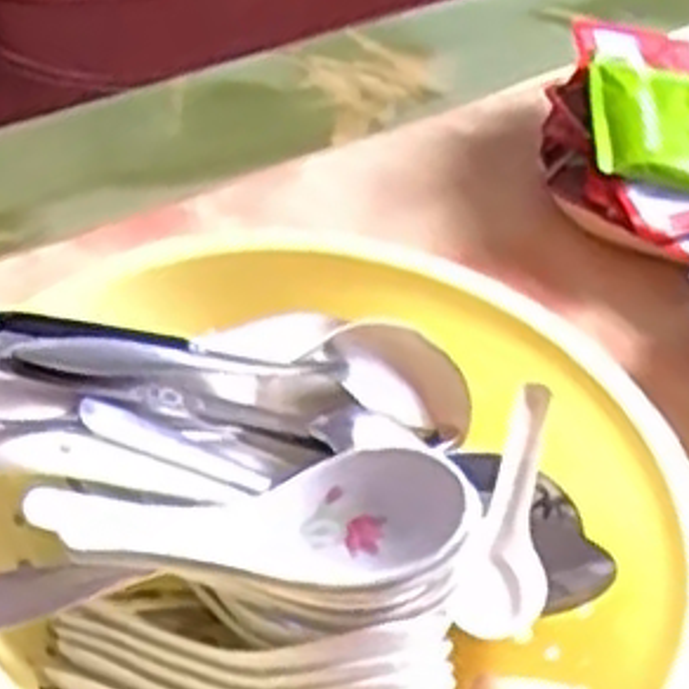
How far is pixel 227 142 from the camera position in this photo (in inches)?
26.78

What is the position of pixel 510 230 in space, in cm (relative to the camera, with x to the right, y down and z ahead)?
(7.8, -5.4, 65.5)

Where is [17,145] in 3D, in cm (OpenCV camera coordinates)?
(-15.8, -9.7, 64.6)

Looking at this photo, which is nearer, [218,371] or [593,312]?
[218,371]

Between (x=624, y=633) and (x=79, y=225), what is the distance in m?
0.309

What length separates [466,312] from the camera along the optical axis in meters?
0.515

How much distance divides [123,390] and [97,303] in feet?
0.216

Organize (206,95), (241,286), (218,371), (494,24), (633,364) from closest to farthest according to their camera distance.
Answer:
1. (218,371)
2. (241,286)
3. (633,364)
4. (206,95)
5. (494,24)

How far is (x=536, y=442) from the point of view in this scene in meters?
0.492

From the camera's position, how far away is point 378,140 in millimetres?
688

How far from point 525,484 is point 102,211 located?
251mm

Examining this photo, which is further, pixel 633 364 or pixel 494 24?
pixel 494 24

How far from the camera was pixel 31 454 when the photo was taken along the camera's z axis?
1.383ft

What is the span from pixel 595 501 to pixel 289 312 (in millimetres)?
132

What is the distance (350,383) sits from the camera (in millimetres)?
489

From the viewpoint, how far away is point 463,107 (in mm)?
730

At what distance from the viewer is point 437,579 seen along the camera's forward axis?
0.417 m

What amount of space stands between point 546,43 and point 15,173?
336mm

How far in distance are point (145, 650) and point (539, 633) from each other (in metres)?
0.138

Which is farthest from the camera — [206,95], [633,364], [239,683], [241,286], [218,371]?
[206,95]

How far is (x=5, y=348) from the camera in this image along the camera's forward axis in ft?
1.411

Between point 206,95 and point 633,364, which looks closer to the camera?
point 633,364

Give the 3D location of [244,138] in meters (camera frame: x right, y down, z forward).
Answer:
(-0.051, -0.104, 0.685)
